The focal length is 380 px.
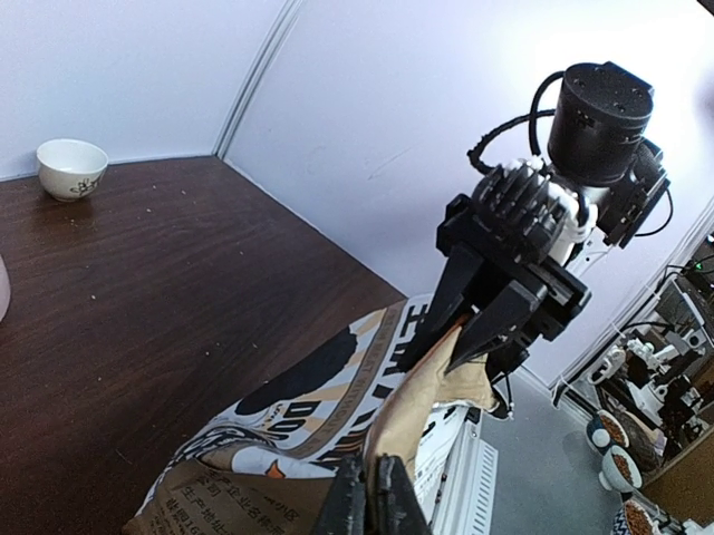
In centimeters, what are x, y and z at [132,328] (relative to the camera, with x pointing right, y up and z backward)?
(-25.8, -5.4, -35.7)

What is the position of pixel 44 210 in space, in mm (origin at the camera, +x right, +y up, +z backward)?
(-455, 97, -389)

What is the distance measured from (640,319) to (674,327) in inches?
4.18

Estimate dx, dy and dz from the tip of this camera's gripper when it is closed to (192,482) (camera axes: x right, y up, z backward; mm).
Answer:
(-72, -30, -34)

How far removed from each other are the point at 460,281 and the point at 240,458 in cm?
14.3

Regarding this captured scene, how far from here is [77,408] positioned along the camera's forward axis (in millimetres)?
252

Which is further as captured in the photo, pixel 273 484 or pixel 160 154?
pixel 160 154

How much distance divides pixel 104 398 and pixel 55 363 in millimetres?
62

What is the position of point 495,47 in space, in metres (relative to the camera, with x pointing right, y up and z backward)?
(0.260, 0.466, -0.627)

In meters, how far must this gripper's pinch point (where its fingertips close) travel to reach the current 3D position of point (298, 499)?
0.029

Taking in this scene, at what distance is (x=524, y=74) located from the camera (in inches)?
24.69

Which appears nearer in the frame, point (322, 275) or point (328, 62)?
point (322, 275)

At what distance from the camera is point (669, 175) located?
0.574 m

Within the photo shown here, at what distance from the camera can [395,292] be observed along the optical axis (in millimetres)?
776

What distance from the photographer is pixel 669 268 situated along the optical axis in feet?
1.986

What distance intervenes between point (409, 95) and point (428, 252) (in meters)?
0.340

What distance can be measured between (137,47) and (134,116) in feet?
0.460

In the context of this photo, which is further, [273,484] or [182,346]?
[182,346]

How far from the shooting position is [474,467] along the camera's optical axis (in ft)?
1.538

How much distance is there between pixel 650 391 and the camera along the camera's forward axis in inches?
40.67

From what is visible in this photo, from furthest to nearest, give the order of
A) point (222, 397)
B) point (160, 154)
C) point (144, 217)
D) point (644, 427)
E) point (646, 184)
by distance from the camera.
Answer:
point (644, 427)
point (160, 154)
point (144, 217)
point (222, 397)
point (646, 184)

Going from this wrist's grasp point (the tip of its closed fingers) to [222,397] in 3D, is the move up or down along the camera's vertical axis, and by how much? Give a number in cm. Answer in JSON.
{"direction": "down", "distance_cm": 7.1}

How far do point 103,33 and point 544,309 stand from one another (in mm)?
691

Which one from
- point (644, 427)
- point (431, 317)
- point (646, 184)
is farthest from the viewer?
point (644, 427)

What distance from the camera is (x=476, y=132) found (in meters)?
0.697

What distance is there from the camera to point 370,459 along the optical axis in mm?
92

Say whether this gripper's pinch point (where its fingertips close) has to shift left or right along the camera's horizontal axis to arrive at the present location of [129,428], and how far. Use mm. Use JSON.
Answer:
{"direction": "left", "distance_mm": 213}
